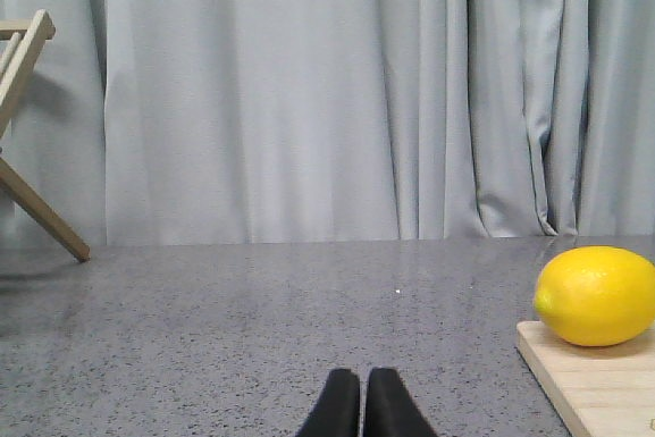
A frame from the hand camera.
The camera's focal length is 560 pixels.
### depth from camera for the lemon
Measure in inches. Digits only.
14

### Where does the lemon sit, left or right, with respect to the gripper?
right

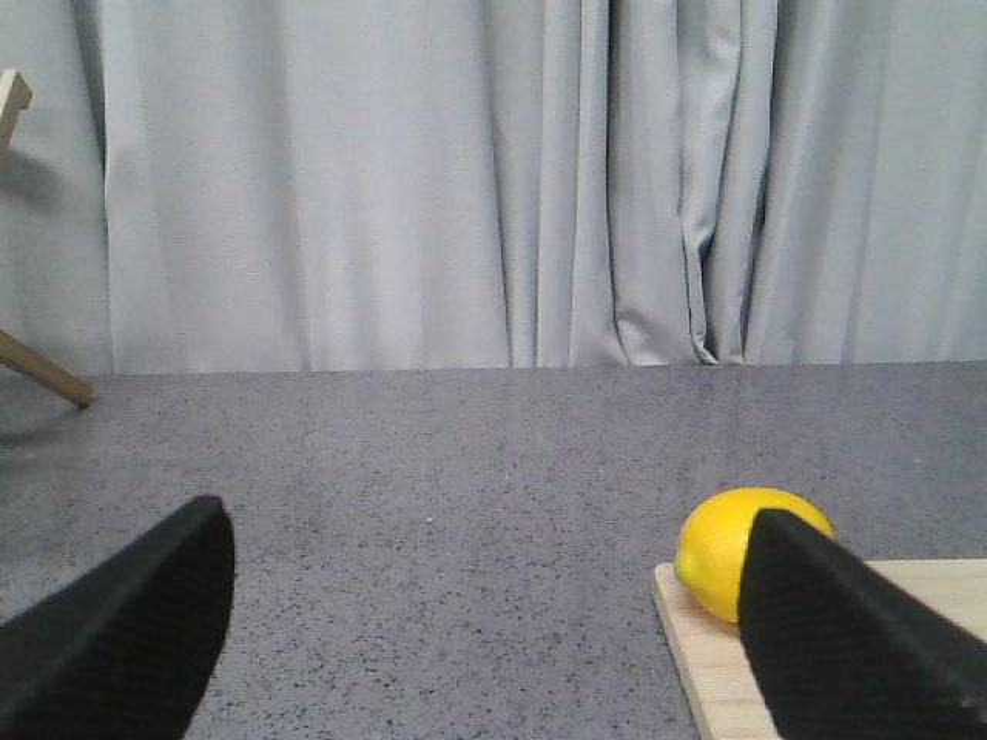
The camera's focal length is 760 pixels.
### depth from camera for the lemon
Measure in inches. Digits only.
15

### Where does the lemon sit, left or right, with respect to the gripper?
right

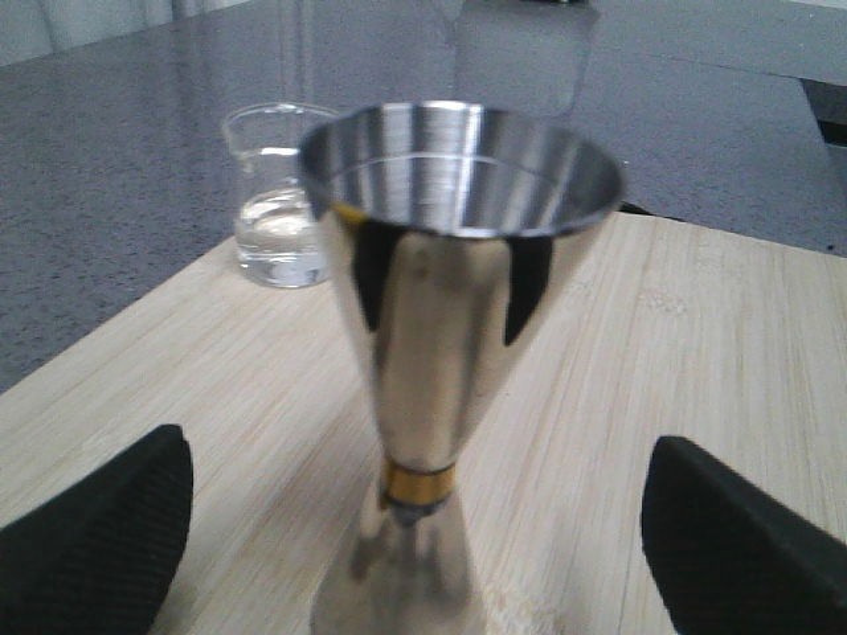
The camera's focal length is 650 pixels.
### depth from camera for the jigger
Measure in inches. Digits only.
5

